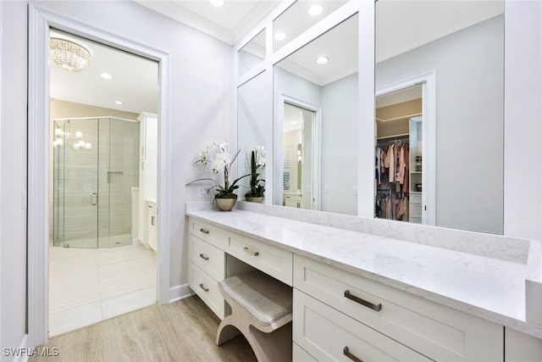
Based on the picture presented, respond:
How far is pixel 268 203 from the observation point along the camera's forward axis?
2.08m

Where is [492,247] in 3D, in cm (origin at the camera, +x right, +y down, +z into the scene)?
(90, 27, 91)

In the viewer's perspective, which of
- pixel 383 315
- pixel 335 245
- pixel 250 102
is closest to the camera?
pixel 383 315

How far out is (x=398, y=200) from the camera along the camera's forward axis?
4.10 ft

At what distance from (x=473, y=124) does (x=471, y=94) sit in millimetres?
138

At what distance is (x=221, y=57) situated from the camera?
2428mm

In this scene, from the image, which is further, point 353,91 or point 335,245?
point 353,91

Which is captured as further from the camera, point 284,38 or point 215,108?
point 215,108

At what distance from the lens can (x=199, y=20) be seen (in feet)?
7.16

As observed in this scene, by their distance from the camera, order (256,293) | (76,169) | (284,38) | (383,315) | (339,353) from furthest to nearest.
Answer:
(76,169)
(284,38)
(256,293)
(339,353)
(383,315)

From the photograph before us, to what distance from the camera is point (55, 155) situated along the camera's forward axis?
12.4 ft

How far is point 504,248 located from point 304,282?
806 millimetres

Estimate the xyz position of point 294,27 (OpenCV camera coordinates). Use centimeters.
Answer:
(19, -127, 184)

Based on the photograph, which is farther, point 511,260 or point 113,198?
point 113,198

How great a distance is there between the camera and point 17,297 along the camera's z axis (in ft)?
4.22

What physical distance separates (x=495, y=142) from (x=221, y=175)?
2.11 meters

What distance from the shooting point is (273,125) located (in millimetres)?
2066

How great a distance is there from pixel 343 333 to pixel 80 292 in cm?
258

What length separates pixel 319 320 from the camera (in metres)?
0.92

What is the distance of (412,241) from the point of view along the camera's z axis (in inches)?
44.2

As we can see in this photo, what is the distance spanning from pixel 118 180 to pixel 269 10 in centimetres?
378

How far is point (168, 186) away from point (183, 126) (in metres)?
0.59

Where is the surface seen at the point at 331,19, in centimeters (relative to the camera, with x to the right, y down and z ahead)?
(42, -111, 154)
